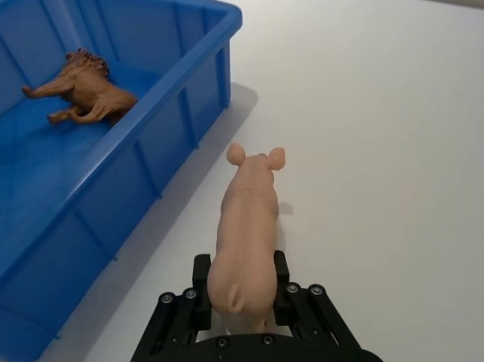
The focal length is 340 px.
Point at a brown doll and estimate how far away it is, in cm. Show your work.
Position in the image: (82, 84)
Opposite edges: (50, 121), (108, 72)
Size in the image = √((108 − 50)² + (121 − 72)²) = 76 px
Physical size ≈ 6.1 cm
Distance from the camera = focal length × physical size / size in the image = 340 × 6.1 / 76 = 27.3 cm
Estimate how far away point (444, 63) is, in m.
0.293
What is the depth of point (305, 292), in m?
0.146
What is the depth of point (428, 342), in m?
0.162
